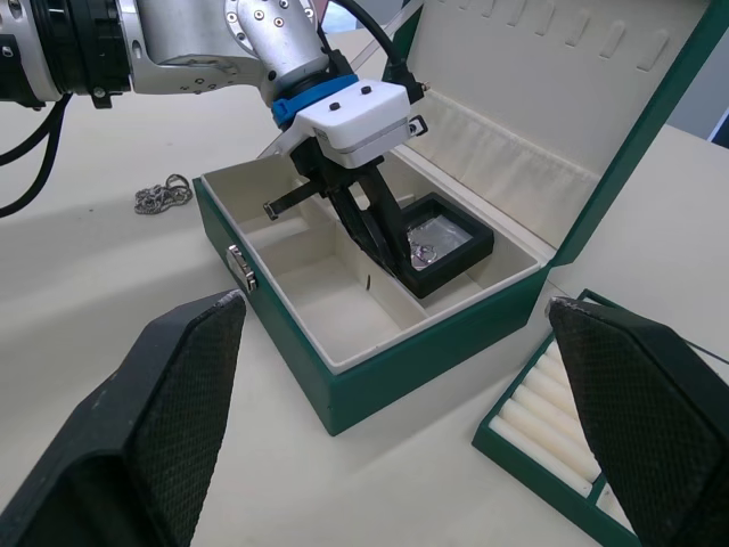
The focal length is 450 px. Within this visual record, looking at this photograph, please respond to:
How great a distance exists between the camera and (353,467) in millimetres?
250

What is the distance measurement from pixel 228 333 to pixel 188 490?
0.029 meters

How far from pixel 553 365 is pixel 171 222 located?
12.88 inches

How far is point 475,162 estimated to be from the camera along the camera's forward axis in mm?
357

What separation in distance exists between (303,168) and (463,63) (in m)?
0.173

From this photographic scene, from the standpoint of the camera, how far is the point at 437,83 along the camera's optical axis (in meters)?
0.374

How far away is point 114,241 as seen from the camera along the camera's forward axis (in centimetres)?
37.6

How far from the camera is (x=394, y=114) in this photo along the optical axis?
221 mm

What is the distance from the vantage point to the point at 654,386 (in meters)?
0.068

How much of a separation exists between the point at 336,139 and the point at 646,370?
0.178 metres

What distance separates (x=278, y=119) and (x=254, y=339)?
14.5 cm

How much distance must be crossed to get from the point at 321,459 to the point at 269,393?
54 mm

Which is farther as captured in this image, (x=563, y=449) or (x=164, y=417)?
(x=563, y=449)

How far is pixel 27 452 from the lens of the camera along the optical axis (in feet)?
0.810

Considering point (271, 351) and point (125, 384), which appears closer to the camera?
point (125, 384)

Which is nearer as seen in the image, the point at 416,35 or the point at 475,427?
the point at 475,427

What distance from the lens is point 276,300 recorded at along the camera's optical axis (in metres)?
0.257

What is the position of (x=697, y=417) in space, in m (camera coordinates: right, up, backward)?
(0.046, -0.019, -0.060)

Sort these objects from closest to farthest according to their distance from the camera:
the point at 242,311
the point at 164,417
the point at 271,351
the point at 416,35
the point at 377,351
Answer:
the point at 164,417, the point at 242,311, the point at 377,351, the point at 271,351, the point at 416,35

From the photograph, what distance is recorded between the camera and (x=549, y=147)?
1.004 feet

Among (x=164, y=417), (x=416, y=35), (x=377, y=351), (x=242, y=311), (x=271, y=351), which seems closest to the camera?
(x=164, y=417)

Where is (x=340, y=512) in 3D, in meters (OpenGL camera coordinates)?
(-0.012, -0.124, -0.233)

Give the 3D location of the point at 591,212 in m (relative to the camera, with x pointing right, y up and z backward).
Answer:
(0.136, 0.037, -0.265)
